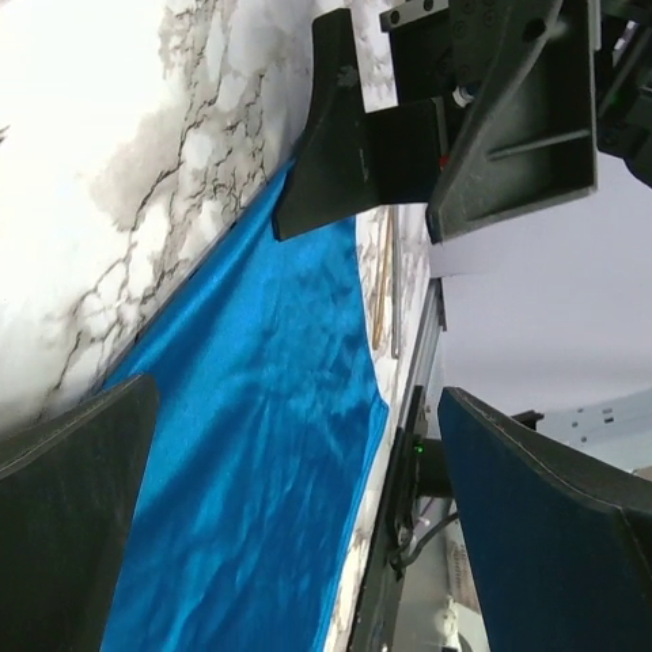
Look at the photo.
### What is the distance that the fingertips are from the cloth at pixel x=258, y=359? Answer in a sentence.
The fingertips are 88 millimetres from the cloth.

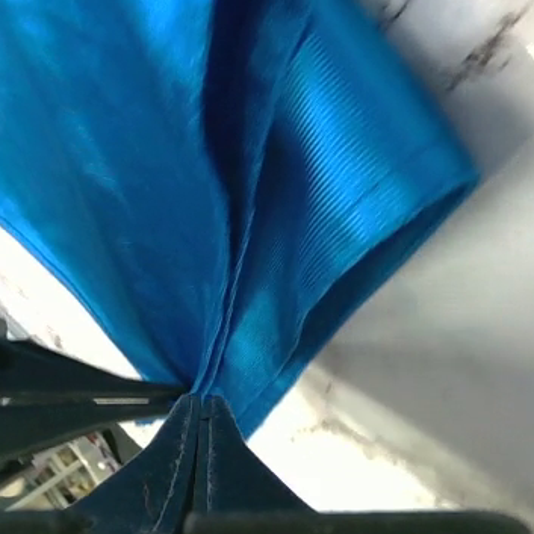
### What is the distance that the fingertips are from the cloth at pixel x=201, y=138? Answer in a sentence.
The fingertips are 66 millimetres from the cloth.

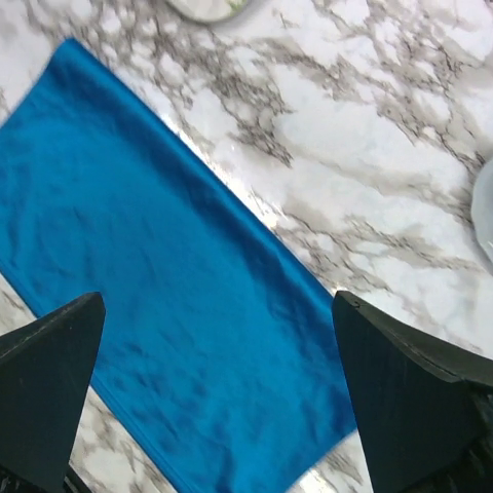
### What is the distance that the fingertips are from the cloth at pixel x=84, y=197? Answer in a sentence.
The fingertips are 327 millimetres from the cloth.

